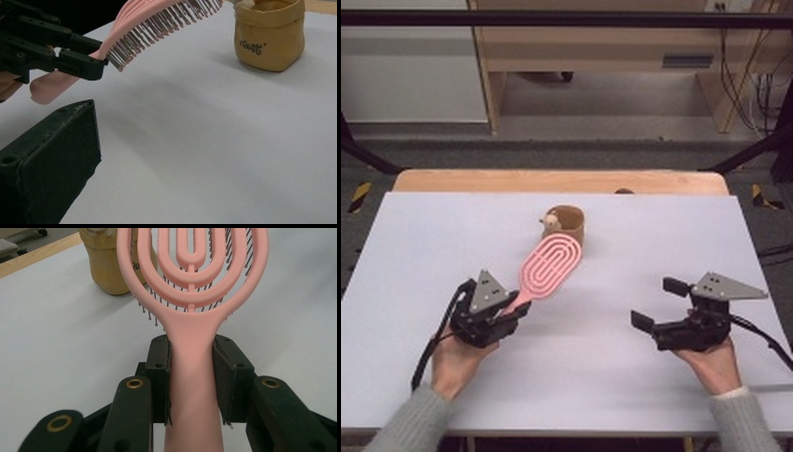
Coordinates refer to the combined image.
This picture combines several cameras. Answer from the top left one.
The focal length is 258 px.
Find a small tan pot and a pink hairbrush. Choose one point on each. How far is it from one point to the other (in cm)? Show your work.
Small tan pot: pixel (269, 29), depth ≈ 27.0 cm
Pink hairbrush: pixel (152, 5), depth ≈ 19.8 cm
Difference in the image plane ≈ 11.0 cm
Depth difference = 27.0 - 19.8 = 7.2 cm
Total distance = √(difference in the image plane² + depth difference²) = √(11.0² + 7.2²) = 13.1 cm
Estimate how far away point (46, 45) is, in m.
0.262
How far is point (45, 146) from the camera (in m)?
0.064
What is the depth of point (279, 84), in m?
0.286
